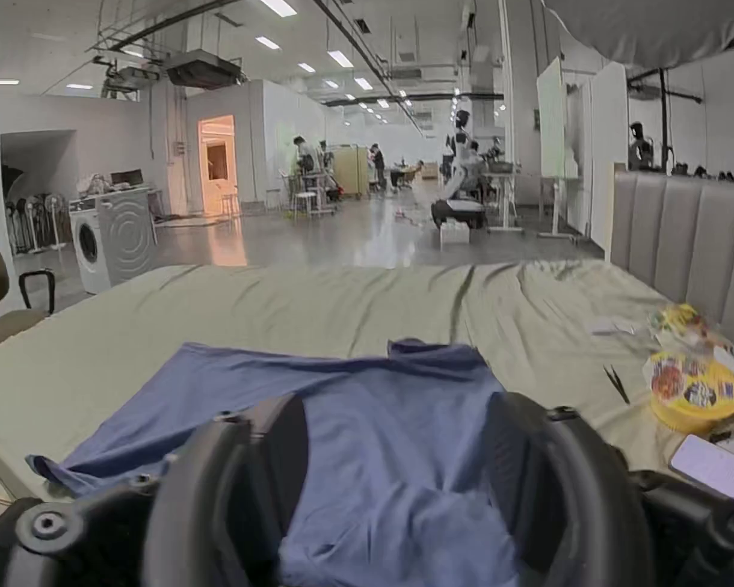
Question: What's the distance to the surface at (151,12) from the camera position? Use m.
Answer: 4.91 m

Question: So how far away from us is the surface at (280,305) in this picture? Use m.
Answer: 0.95 m

Question: At what distance from the camera does the surface at (343,468) appear? Use m.
Answer: 0.42 m

Question: Let me know the depth of the surface at (598,234). Use m.
Answer: 2.83 m

Question: Is the surface at (280,166) nearer the camera than the surface at (687,314) is?
Answer: no

